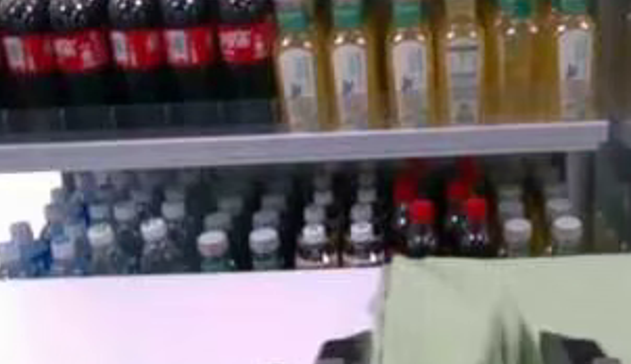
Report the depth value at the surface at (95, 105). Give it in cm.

97.0 centimeters

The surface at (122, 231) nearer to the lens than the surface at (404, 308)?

No

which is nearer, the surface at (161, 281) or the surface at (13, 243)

The surface at (161, 281)

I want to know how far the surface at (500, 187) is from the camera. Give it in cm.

106.6 centimeters

